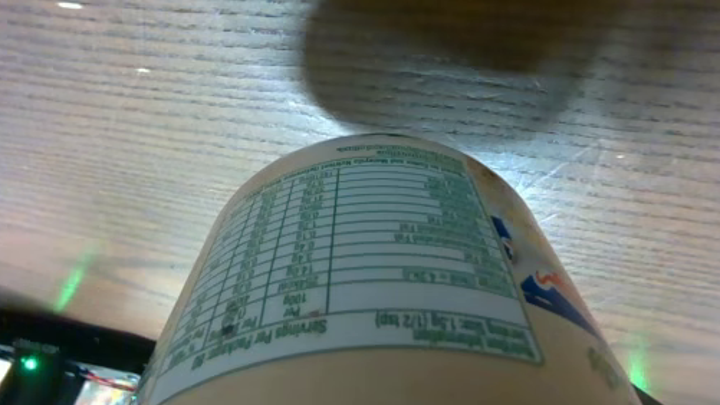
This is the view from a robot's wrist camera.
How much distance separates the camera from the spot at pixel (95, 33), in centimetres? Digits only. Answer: 10.2
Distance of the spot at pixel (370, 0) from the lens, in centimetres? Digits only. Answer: 8.1
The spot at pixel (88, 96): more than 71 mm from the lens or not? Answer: Yep.
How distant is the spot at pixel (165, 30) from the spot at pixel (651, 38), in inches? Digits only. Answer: 3.5
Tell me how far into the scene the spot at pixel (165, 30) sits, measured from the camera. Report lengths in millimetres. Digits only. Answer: 97
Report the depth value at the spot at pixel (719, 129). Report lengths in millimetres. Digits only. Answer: 86
